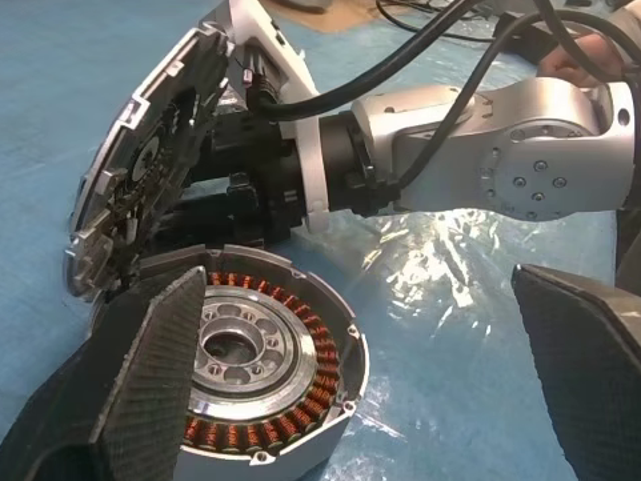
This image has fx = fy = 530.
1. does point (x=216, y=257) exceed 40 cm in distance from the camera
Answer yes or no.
No
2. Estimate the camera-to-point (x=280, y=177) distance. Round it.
Approximately 24 cm.
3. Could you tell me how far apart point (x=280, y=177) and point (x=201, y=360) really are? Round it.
Best guess: 10 cm.
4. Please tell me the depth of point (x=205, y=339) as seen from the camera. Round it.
That's 18 cm.
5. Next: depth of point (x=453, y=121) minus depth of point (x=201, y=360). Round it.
Point (x=453, y=121) sits 6 cm further back.
